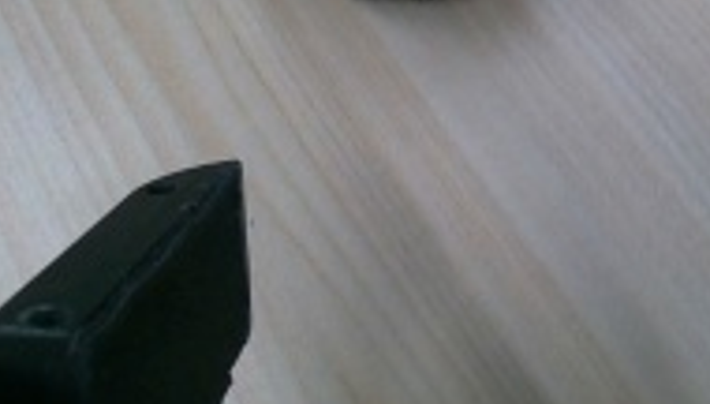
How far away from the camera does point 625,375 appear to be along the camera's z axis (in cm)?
13.8

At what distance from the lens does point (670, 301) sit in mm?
139

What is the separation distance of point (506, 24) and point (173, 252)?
0.322ft

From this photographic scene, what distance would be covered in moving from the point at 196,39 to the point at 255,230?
4.1 cm

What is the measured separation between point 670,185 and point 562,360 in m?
0.038

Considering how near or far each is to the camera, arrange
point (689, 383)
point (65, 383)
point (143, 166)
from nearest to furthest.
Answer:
point (65, 383) → point (689, 383) → point (143, 166)

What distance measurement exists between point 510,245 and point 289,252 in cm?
4.0

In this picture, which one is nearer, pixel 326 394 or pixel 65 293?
pixel 65 293

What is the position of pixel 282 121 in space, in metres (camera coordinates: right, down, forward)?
(-0.013, -0.015, 0.158)

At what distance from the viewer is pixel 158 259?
0.077m

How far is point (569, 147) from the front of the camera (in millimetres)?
149

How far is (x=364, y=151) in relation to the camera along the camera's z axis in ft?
0.506

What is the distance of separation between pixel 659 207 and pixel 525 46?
4.0 centimetres

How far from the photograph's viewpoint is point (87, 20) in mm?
169

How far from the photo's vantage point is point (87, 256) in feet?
0.253

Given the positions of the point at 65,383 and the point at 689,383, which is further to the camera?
the point at 689,383

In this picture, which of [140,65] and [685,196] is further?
[140,65]

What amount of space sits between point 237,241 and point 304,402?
60 millimetres

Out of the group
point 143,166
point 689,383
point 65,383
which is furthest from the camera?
point 143,166

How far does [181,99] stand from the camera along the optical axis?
162mm

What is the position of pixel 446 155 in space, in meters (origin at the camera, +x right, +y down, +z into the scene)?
(0.018, -0.009, 0.152)

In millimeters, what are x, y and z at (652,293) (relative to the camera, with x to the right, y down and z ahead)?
(53, 16, 140)

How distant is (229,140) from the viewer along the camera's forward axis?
0.158 metres
